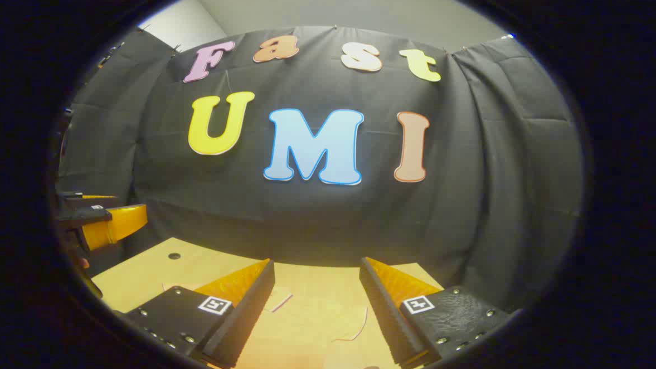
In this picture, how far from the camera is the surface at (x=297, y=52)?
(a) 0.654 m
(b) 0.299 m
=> a
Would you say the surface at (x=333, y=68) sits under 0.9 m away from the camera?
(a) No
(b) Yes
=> b
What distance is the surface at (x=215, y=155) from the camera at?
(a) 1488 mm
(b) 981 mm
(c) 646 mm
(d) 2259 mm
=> c
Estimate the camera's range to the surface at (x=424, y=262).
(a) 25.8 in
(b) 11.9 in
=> a
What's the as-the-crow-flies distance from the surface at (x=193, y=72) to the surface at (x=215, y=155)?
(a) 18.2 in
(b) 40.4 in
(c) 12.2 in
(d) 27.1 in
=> d
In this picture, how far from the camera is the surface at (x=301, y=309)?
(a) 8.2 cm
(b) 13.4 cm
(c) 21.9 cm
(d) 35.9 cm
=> d
